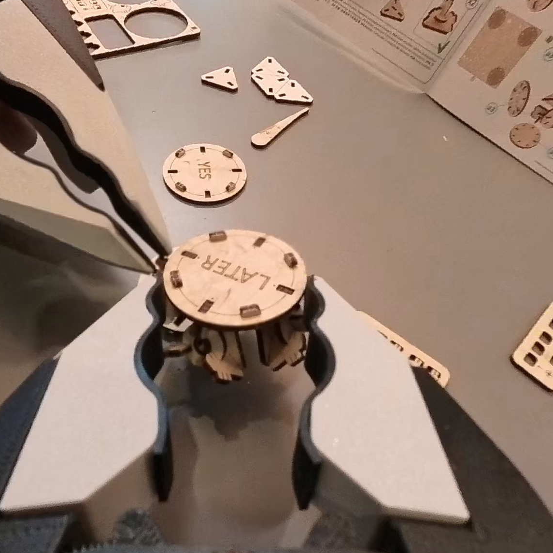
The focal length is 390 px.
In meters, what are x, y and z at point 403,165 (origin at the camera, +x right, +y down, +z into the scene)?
(0.085, -0.073, 0.288)

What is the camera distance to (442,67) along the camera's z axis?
33.4 cm

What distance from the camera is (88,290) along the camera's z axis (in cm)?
19.1

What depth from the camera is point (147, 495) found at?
0.218 feet

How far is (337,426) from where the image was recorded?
7.5 centimetres

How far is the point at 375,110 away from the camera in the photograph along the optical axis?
12.72 inches

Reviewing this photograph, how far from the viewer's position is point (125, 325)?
0.099 meters

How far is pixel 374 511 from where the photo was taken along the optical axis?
0.204 feet

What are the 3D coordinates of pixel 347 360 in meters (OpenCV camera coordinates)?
(0.016, 0.021, 0.093)

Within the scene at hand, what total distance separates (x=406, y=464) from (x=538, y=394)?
17.1cm

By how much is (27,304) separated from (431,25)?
34.4 cm

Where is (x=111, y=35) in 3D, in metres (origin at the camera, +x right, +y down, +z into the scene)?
(-0.138, -0.195, 0.329)

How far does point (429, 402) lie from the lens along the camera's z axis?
83 mm

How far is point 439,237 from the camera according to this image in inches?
9.98
